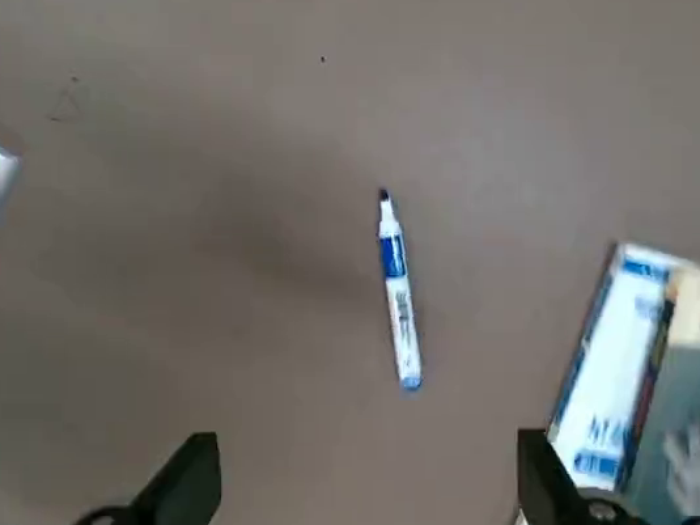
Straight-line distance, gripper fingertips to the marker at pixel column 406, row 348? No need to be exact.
18 centimeters
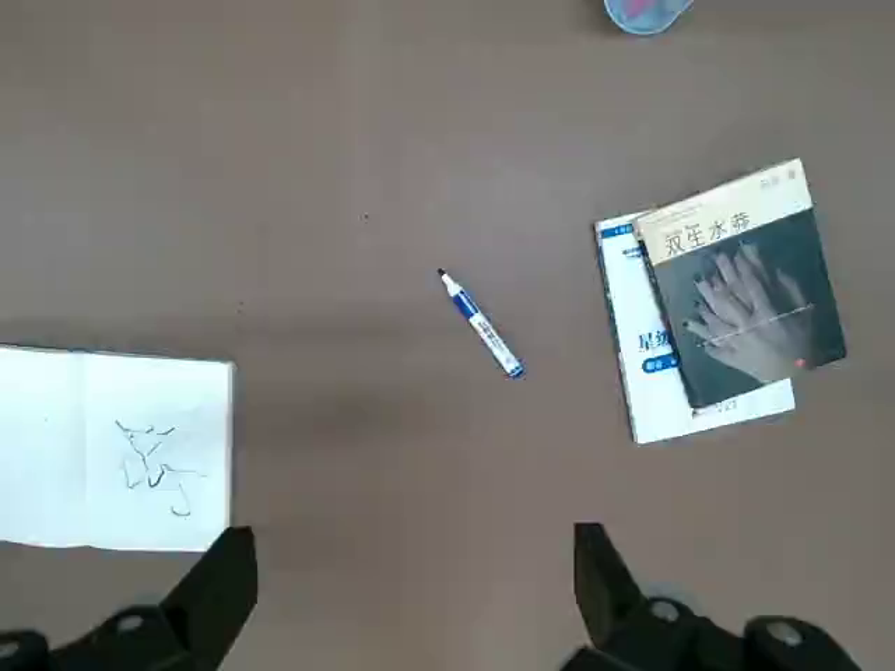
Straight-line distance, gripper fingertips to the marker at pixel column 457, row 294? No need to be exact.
40 centimeters
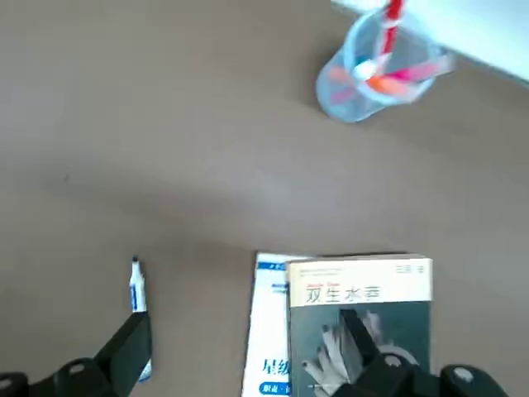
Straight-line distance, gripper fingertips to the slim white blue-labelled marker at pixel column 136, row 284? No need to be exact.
24 centimeters
